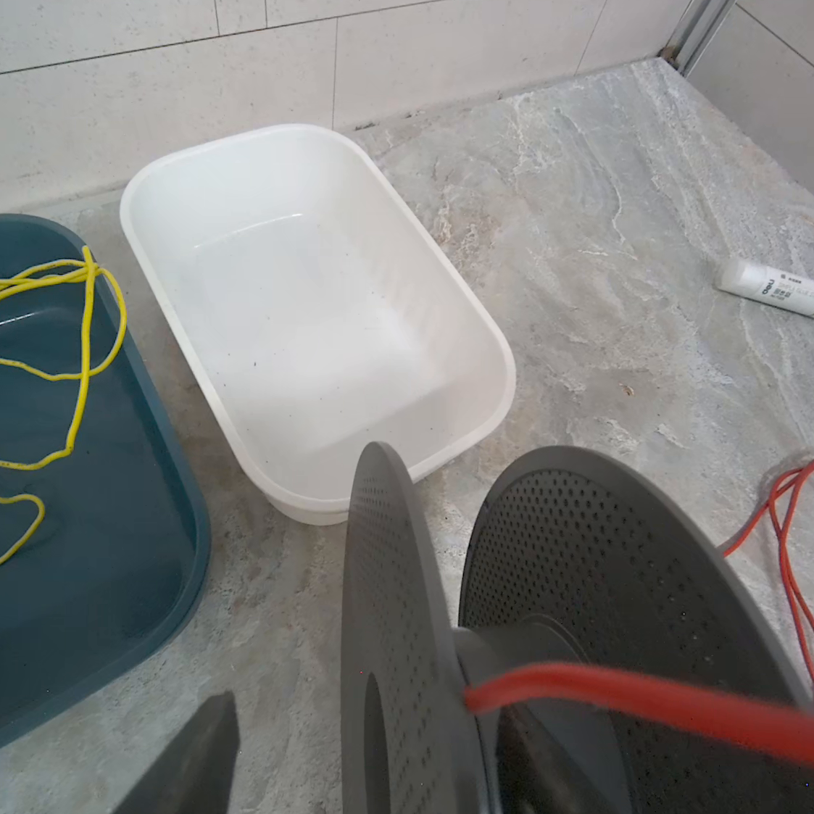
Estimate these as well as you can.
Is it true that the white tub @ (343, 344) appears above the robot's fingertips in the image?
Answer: Yes.
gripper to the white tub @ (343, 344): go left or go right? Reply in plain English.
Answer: In the photo, the white tub @ (343, 344) is found to the left of the gripper.
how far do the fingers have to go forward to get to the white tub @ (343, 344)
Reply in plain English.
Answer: The axial distance from the jaws to the white tub @ (343, 344) is 27.1 centimetres.
